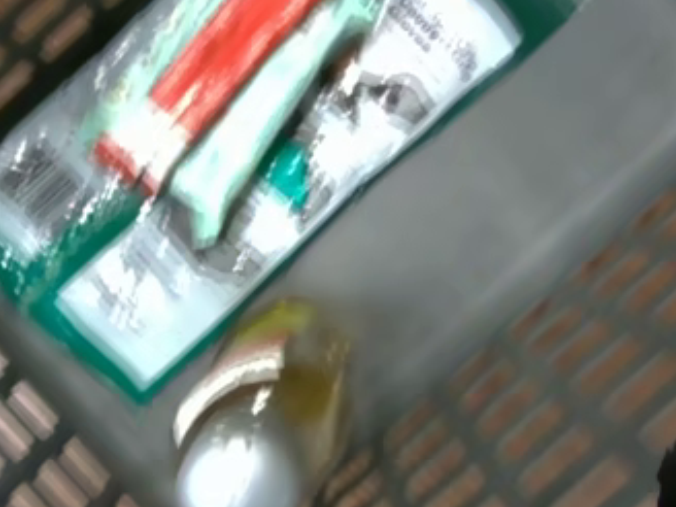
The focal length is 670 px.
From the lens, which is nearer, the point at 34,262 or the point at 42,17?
the point at 42,17

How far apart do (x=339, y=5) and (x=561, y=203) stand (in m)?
0.138

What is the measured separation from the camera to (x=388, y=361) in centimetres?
31.8

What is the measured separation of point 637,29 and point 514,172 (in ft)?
0.290

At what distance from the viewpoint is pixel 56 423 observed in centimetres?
30.2

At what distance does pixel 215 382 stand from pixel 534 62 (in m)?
0.214

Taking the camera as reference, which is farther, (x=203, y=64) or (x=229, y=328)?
(x=229, y=328)

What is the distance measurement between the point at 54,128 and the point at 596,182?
25.2 cm

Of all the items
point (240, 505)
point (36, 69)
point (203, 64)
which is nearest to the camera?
point (240, 505)

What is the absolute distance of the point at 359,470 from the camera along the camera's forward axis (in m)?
0.292

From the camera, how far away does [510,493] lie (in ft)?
0.694

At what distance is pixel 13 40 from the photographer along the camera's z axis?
266 mm

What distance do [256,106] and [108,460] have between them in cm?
17.7

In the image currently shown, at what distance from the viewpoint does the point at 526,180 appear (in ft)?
1.036

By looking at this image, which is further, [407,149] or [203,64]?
[407,149]

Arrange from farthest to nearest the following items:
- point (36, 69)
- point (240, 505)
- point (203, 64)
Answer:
point (36, 69), point (203, 64), point (240, 505)

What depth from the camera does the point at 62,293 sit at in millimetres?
306

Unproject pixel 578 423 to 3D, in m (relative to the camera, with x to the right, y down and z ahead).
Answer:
(0.077, 0.054, 0.217)

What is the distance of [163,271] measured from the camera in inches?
12.12

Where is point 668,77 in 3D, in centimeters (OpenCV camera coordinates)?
(15.5, -8.3, 31.5)

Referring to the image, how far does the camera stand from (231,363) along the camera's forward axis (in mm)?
208

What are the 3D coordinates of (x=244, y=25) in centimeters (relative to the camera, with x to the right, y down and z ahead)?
(-3.8, -9.1, 26.6)

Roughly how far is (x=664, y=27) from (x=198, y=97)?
0.219 m
